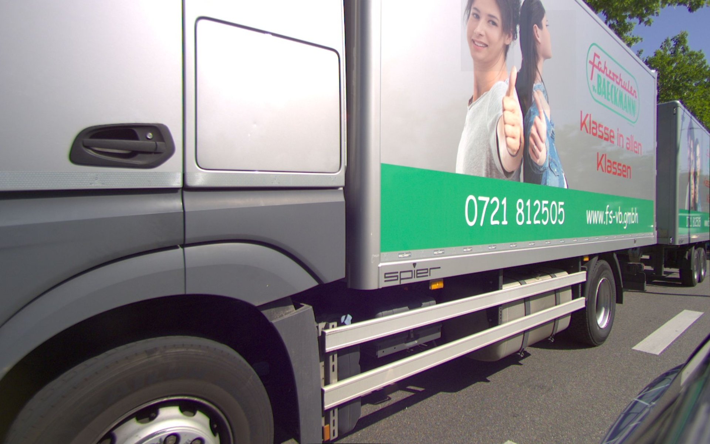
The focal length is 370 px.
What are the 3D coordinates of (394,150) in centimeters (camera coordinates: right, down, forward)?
(24, -35, 197)

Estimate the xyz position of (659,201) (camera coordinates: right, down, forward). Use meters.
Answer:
(4.90, -0.25, 5.82)

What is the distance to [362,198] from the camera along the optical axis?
200cm

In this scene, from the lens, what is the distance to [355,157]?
6.94 feet

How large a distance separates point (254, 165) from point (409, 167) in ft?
2.73

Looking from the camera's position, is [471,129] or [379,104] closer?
[379,104]

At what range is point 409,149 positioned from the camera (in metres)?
1.97

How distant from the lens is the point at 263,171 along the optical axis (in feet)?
5.75

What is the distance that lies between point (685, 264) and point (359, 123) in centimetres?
1029

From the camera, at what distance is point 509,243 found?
284 cm

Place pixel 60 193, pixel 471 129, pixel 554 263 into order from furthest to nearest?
pixel 554 263, pixel 471 129, pixel 60 193

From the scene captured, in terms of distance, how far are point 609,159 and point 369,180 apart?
386 cm

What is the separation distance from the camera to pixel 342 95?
1644mm

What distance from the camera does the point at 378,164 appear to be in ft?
6.45

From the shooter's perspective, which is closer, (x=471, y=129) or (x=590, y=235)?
(x=471, y=129)

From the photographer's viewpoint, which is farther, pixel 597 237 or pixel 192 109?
pixel 597 237

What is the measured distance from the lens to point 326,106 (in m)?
1.59

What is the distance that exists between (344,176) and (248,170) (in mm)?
534

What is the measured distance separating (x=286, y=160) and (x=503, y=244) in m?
1.80

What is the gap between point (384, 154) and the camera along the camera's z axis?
6.84 feet

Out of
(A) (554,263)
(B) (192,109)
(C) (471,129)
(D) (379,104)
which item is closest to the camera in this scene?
(B) (192,109)

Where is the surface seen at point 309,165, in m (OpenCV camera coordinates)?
(-0.22, -0.27, 1.98)

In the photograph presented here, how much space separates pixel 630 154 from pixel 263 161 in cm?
528
